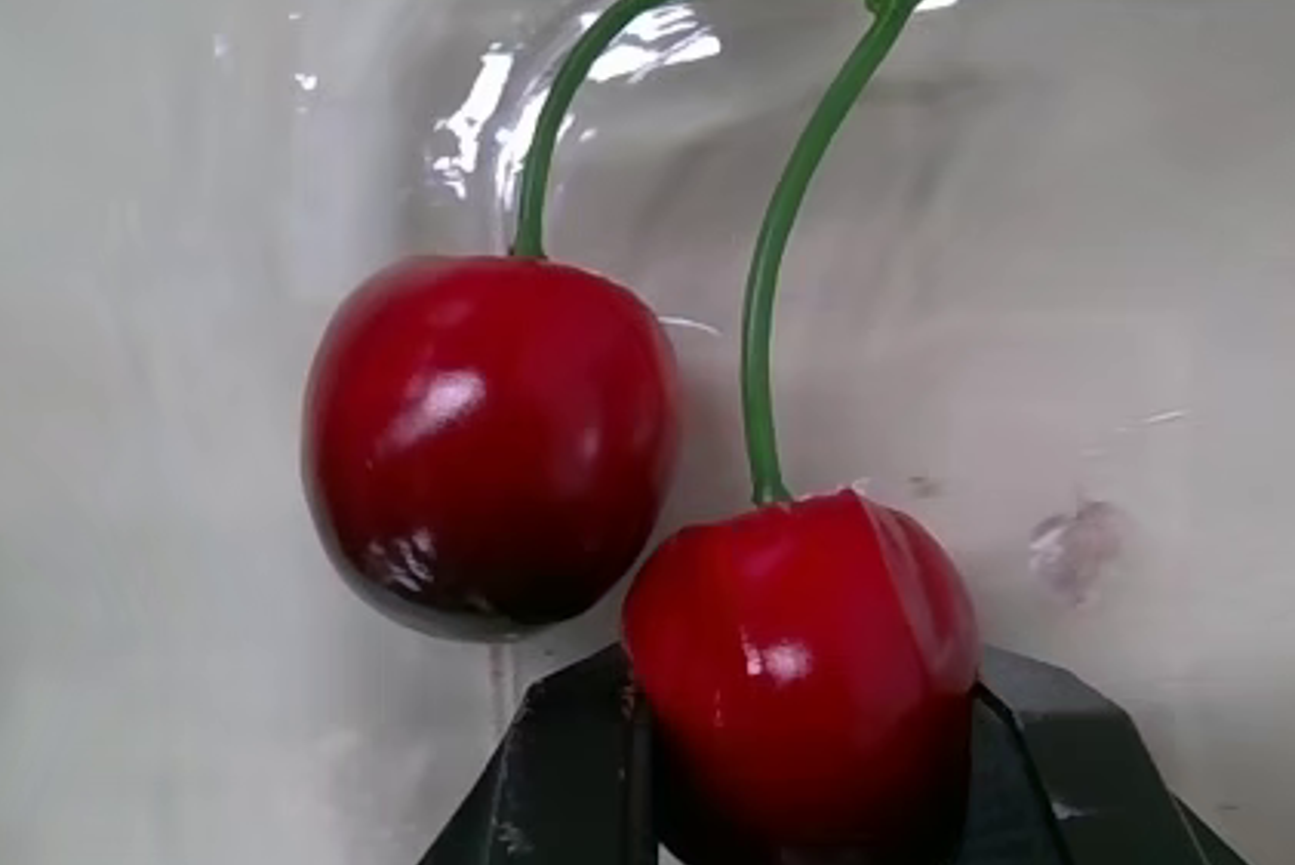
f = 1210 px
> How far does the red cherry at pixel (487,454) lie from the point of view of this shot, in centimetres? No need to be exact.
8 cm
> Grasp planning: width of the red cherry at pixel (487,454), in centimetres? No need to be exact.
3 cm
